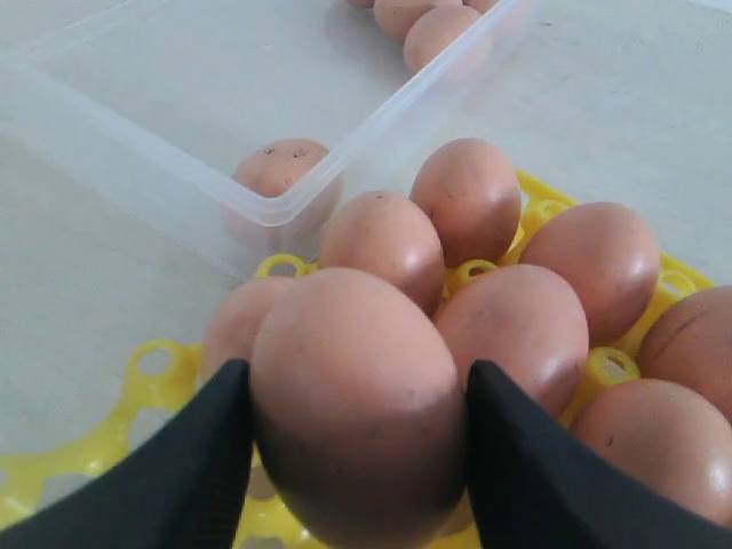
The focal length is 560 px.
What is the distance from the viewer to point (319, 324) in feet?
0.321

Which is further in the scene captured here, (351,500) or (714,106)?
(714,106)

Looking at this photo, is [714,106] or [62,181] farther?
[714,106]

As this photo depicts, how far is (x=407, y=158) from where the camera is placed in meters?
0.310

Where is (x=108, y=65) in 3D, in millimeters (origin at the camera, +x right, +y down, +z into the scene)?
(-155, -113, 344)

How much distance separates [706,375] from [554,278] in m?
0.051

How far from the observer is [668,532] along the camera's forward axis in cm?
6.3

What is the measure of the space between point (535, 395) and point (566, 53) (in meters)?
0.333

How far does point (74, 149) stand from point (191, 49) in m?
0.127

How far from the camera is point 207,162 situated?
0.295m

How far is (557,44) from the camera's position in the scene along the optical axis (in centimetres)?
41.9

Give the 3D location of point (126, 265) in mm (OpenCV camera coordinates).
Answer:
(-103, 6, 245)

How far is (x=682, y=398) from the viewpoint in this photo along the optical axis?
14.4 cm

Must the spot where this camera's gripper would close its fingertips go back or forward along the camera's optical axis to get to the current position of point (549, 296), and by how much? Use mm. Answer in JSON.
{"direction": "forward", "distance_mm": 39}

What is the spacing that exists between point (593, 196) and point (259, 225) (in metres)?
0.194

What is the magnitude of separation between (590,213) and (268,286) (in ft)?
0.354

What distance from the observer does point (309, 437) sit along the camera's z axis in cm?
9.3

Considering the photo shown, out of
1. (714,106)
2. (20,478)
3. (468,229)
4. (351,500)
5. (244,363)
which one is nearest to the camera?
(351,500)

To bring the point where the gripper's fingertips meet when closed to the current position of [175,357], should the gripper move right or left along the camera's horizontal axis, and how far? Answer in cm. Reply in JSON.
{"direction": "left", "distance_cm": 5.5}

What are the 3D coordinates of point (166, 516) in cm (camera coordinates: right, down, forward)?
(-2.3, 3.1, 6.6)

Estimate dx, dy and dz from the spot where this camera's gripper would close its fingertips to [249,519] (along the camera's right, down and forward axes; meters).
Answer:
(-0.028, 0.035, 0.023)

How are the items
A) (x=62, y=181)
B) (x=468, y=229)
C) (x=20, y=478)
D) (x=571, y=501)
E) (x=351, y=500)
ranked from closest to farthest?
(x=571, y=501), (x=351, y=500), (x=20, y=478), (x=468, y=229), (x=62, y=181)

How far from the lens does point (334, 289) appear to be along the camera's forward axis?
0.342 ft

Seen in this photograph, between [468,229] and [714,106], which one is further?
[714,106]

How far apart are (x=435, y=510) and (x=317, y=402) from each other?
29mm

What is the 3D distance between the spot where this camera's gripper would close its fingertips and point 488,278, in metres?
0.066

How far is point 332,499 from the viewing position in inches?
3.70
